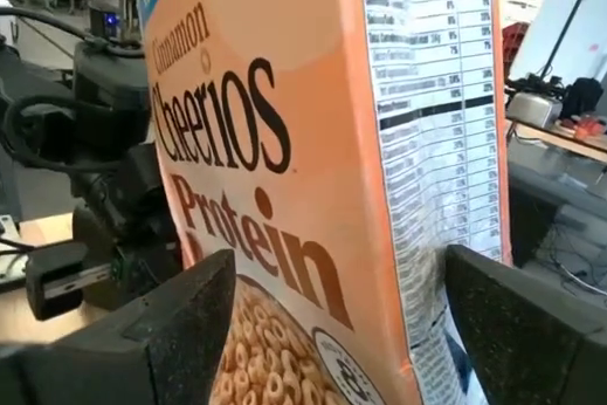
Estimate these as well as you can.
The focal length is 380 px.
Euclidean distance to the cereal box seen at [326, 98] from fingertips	1.9 in
